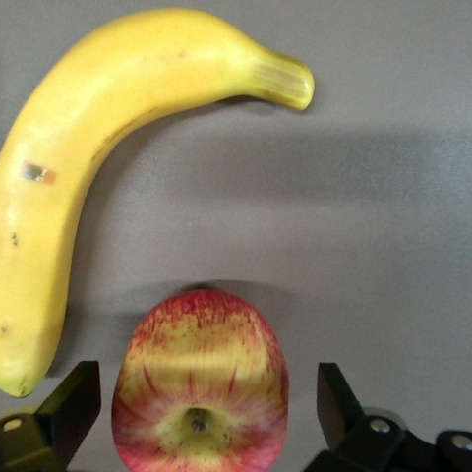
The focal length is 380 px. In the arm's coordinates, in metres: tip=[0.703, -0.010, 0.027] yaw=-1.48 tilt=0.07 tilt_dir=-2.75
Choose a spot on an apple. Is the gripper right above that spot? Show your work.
Apple: pixel (200, 384)
Where the gripper would land: (208, 384)
Error right in the picture ≈ 0.000 m
Error up in the picture ≈ 0.020 m
Picture right, in the arm's axes = (cos(yaw), sin(yaw)) = (cos(-1.48), sin(-1.48)) = (0.091, -0.996)
Picture up, in the arm's axes = (-sin(yaw), cos(yaw)) = (0.996, 0.091)
Move = error right × picture right + error up × picture up = 0.000 × (0.091, -0.996) + 0.020 × (0.996, 0.091) = (0.020, 0.002) m
New position = tip + move = (0.703, -0.010) + (0.020, 0.002) = (0.723, -0.008) m
Length of the move = √(0.020² + 0.002²) = 0.02010 m
Lined up (within 0.02 m)? 0.02010 ≥ 0.02, so no
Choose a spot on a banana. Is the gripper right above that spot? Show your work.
Banana: pixel (82, 167)
Where the gripper would land: (208, 384)
Error right in the picture ≈ -0.045 m
Error up in the picture ≈ 0.092 m
Picture right, in the arm's axes = (cos(yaw), sin(yaw)) = (cos(-1.48), sin(-1.48)) = (0.091, -0.996)
Picture up, in the arm's axes = (-sin(yaw), cos(yaw)) = (0.996, 0.091)
Move = error right × picture right + error up × picture up = -0.045 × (0.091, -0.996) + 0.092 × (0.996, 0.091) = (0.088, 0.053) m
New position = tip + move = (0.703, -0.010) + (0.088, 0.053) = (0.791, 0.043) m
Length of the move = √(0.088² + 0.053²) = 0.103 m
Lined up (within 0.02 m)? 0.103 ≥ 0.02, so no
